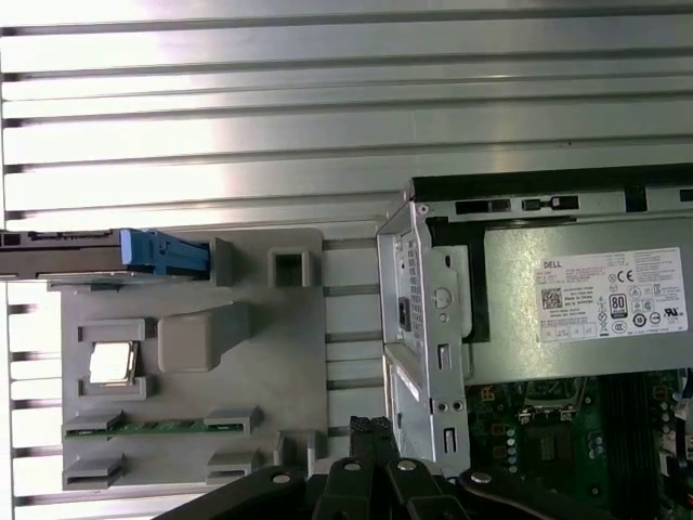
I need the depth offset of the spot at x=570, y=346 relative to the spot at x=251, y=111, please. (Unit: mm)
Roughly -157 millimeters
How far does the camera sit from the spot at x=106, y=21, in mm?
Roughly 366 millimeters
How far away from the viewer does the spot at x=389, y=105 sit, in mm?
Roughly 372 millimeters
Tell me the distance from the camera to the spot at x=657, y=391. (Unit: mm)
Roughly 349 millimeters
